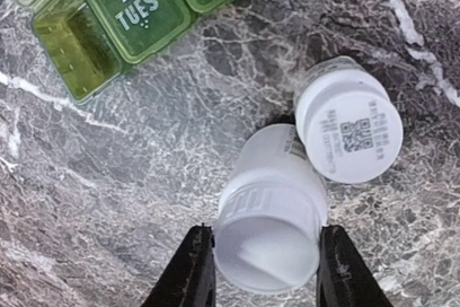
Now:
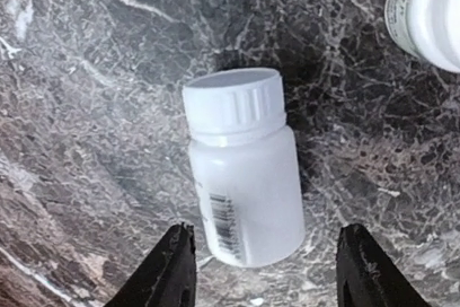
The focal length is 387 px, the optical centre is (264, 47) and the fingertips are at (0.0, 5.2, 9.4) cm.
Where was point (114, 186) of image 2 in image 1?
[116, 261]
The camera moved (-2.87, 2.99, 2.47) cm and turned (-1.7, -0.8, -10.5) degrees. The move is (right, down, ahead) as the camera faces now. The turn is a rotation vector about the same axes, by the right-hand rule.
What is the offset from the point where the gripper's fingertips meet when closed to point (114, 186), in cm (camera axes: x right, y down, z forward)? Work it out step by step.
In image 1: (116, 261)
Lens distortion: too large to triangulate
Estimated depth ≈ 14.4 cm
Right of the camera ≈ -6.2 cm
Down from the camera ≈ 5.7 cm
Offset = (right, down, depth) − fingertips = (-6.2, 5.7, 14.4) − (0.0, 5.2, 9.4) = (-6.2, 0.5, 5.0) cm
Is that point where the fingertips would close? no
